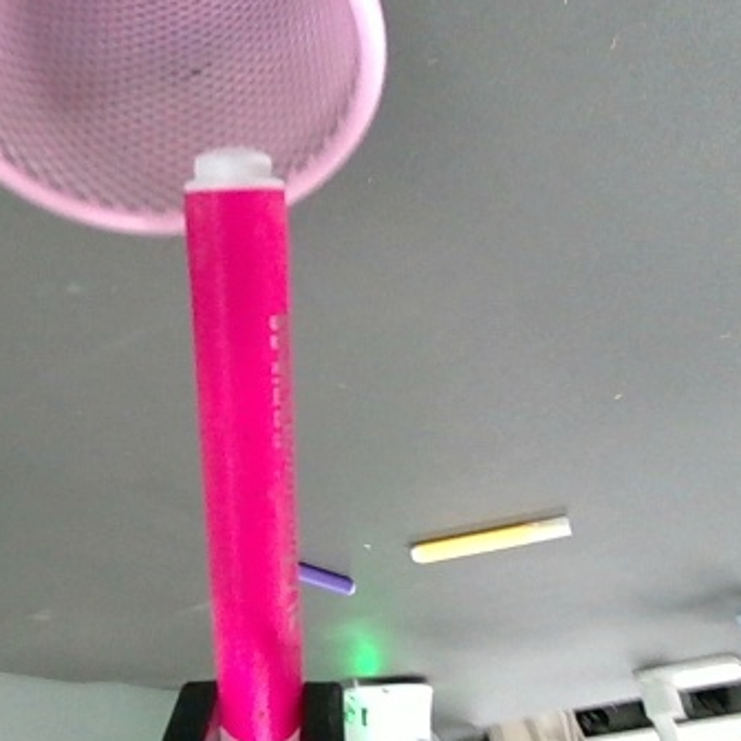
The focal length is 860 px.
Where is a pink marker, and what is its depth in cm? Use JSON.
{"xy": [234, 199], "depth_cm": 12.4}
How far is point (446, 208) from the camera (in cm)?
34.9
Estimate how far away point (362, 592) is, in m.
0.838
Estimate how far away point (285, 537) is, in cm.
14.4
